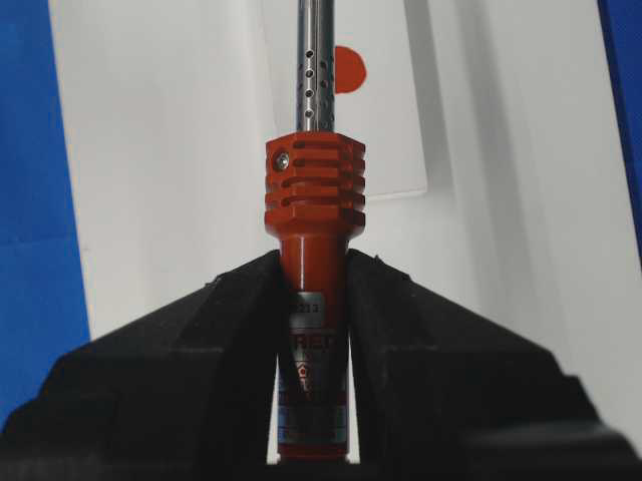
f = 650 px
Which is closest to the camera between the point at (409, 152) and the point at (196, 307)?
The closer one is the point at (196, 307).
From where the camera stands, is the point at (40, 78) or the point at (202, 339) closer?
The point at (202, 339) is nearer the lens.
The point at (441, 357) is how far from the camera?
8.0cm from the camera.
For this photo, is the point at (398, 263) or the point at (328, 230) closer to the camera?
Closer: the point at (328, 230)
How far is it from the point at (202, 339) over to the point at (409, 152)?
Straight line: 17.9cm.
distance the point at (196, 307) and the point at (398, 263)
The distance is about 16.6cm.
